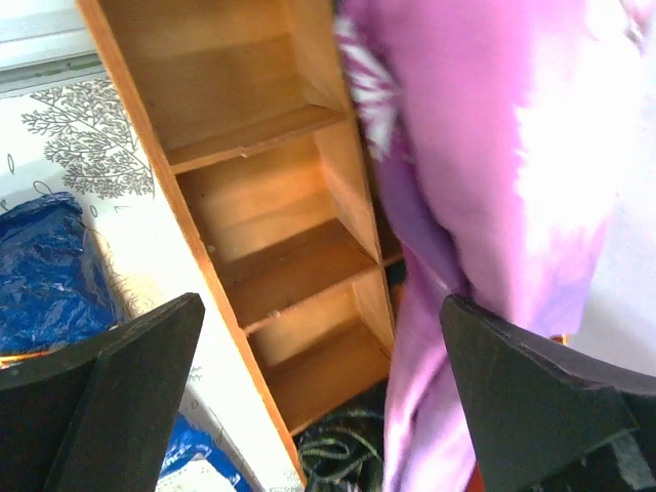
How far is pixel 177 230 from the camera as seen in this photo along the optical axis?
0.706 feet

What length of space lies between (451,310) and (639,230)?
291 millimetres

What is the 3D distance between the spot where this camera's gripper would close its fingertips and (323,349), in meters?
0.129

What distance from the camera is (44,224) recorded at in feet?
0.563

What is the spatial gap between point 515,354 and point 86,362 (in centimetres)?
9.5

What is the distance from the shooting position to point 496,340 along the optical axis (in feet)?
0.340

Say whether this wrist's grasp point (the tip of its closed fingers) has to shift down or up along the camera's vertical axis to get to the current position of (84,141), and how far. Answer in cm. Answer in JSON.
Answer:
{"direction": "up", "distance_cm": 6.9}

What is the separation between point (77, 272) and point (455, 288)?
16.5cm

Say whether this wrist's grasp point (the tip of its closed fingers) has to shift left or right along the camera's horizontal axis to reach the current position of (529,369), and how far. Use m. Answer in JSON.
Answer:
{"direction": "right", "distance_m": 0.047}

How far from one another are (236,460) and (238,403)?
0.052 metres

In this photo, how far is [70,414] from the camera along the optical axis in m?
0.074

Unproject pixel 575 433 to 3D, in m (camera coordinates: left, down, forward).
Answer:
(-0.044, 0.033, 0.071)

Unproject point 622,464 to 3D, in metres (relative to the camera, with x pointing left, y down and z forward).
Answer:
(-0.046, 0.033, 0.062)

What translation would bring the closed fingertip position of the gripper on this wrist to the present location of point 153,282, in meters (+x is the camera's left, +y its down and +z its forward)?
(0.094, -0.002, 0.070)

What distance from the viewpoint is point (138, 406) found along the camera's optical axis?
10.0 cm

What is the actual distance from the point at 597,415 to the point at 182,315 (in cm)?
11.3

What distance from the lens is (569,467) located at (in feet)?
0.239

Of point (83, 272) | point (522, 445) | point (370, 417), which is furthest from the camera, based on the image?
point (370, 417)

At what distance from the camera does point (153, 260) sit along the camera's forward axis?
215mm

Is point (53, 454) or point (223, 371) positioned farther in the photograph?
point (223, 371)

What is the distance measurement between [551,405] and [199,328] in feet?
0.382

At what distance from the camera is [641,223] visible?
32.7cm

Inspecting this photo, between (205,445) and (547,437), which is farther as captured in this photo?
(205,445)

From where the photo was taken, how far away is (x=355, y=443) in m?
0.231

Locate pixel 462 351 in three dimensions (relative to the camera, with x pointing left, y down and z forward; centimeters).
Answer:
(-4.3, 3.2, 12.8)

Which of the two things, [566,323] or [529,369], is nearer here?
[529,369]

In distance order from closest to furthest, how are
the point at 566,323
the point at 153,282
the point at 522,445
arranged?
the point at 522,445
the point at 153,282
the point at 566,323
